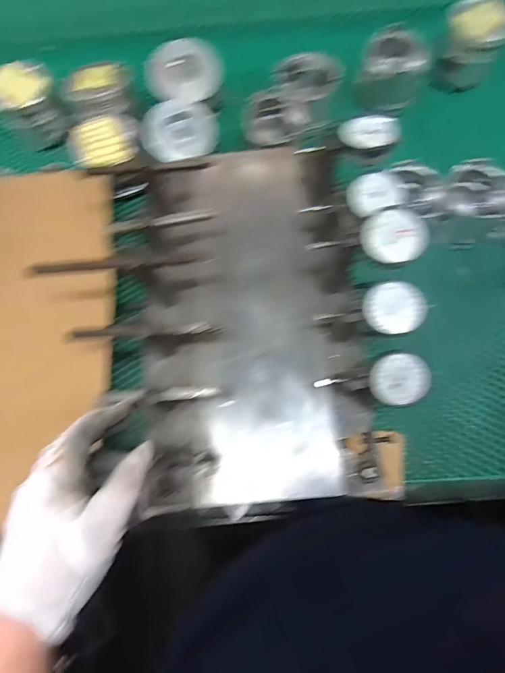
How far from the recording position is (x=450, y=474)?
52.1cm

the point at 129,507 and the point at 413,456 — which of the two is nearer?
the point at 129,507

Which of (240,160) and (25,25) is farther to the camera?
(25,25)

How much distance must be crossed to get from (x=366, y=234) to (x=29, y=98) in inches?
23.91

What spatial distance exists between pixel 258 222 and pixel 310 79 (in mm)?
349

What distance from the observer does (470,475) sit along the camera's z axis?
521mm

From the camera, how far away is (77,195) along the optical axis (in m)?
0.58

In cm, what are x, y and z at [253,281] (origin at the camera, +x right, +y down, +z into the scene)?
(0.1, -6.6, 46.7)

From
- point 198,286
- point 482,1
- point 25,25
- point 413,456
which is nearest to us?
point 198,286

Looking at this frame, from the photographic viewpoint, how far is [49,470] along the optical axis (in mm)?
252

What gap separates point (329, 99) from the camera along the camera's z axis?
29.20 inches

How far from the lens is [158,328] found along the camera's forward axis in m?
0.38

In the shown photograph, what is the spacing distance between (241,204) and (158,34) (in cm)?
54.5

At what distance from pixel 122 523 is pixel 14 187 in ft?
1.74

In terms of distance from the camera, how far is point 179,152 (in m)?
0.57

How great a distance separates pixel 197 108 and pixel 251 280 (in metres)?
0.30

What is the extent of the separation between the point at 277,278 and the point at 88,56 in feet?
2.16

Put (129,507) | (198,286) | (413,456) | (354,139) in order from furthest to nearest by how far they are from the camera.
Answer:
(413,456) > (198,286) > (354,139) > (129,507)

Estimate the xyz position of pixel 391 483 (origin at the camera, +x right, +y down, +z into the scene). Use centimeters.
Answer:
(18.4, 19.3, 51.0)

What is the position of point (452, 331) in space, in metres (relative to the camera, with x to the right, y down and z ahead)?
(0.292, -0.007, 0.566)

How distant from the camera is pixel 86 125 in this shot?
0.58m

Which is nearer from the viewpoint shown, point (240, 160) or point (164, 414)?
point (164, 414)

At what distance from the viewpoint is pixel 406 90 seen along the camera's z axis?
67.0 cm
